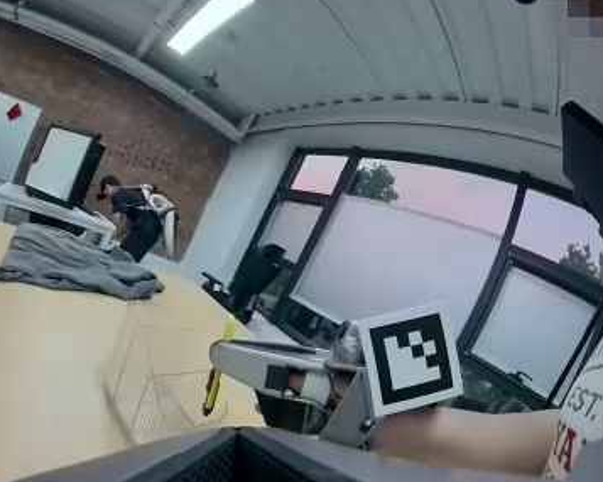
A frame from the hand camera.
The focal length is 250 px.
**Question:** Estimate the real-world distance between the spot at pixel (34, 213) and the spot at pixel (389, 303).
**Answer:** roughly 3720mm

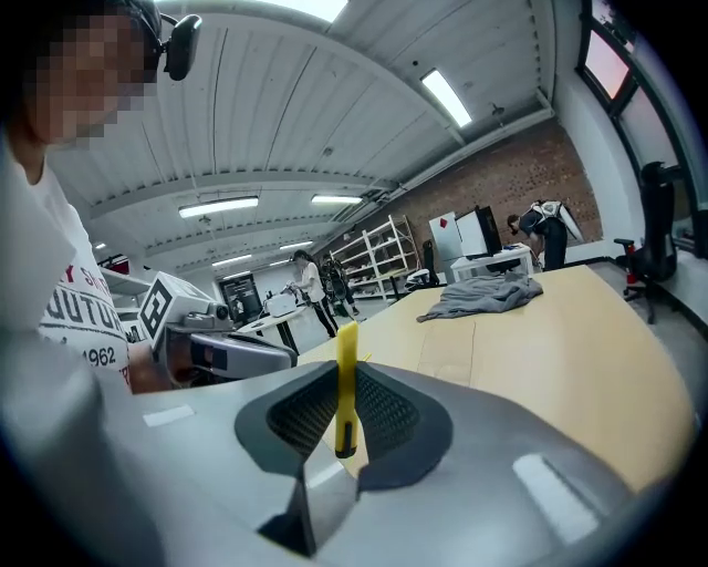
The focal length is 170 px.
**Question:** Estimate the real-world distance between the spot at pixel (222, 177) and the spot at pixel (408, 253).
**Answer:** roughly 4304mm

